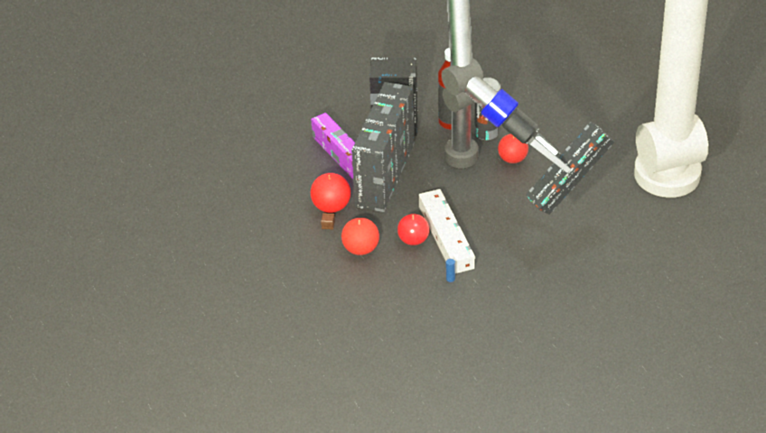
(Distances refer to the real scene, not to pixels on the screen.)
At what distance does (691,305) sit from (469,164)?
56.6cm

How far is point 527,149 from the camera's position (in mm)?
2918

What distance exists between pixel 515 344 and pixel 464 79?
49.8cm

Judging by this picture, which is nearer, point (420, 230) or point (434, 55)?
point (420, 230)

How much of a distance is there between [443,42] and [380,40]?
0.146 metres

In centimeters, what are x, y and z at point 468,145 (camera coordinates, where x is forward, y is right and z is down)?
(291.3, 17.7, -14.7)

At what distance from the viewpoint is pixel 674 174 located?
2841 mm

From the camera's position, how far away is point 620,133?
299.8 centimetres

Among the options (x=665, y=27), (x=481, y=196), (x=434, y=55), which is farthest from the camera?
(x=434, y=55)

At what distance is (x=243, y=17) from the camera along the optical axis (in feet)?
10.983

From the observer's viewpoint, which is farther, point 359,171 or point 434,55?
point 434,55

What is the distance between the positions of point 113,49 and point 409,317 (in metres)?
1.098

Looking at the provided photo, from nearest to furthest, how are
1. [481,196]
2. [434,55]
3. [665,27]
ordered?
[665,27]
[481,196]
[434,55]

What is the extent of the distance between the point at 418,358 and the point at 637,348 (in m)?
0.400

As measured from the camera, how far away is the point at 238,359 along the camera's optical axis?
101.52 inches

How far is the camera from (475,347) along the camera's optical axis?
2.580 m

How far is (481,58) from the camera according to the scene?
320.3 centimetres

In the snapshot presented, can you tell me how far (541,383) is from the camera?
2.514 metres

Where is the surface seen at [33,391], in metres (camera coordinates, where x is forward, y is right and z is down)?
(2.541, -0.632, 0.317)

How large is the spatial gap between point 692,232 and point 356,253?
667 millimetres

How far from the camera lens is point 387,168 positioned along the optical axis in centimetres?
281.1

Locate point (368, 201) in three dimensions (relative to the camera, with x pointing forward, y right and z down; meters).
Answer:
(2.840, -0.030, -0.030)
